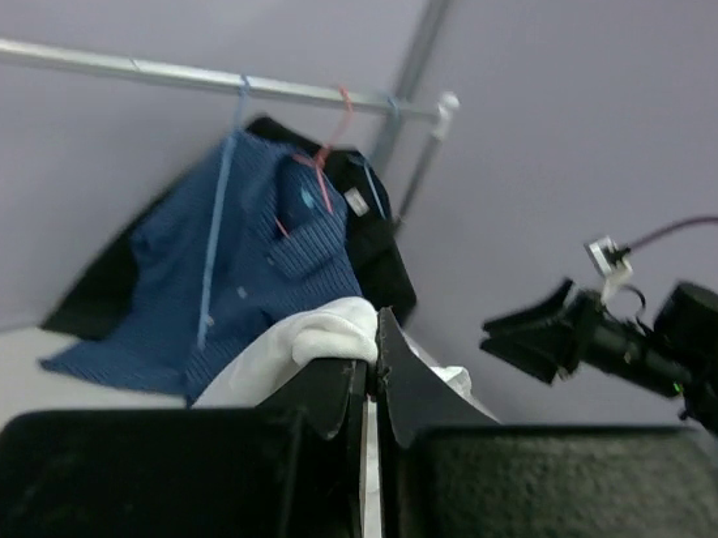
How far from the spot at pixel x=434, y=192 is the spot at pixel x=56, y=92? Give it in centimetres. Number only. -> 71.9
Camera distance of the spot at pixel x=349, y=519? Give it in centimetres. Number only. -> 6.9
What is the distance between the camera and the spot at pixel x=56, y=92? Give it in centimetres. Number only. -> 68.4
Depth estimate for the spot at pixel x=666, y=56, please. Give it in centimetres. Number only. -> 77.0
